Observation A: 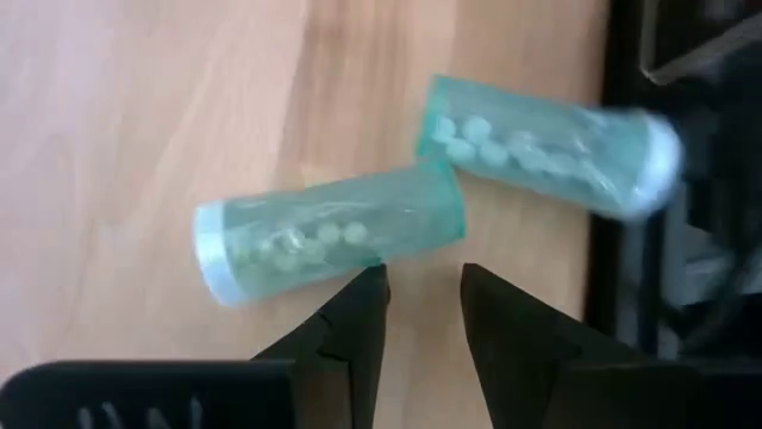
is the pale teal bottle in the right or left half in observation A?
Right.
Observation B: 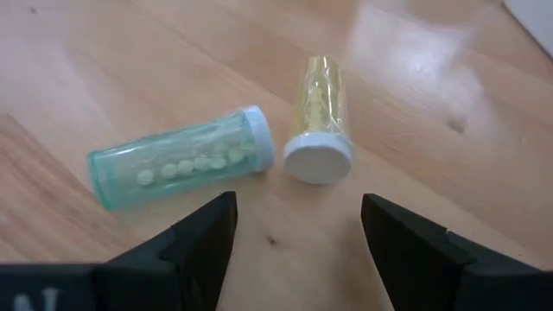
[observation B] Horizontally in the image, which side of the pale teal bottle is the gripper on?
Right.
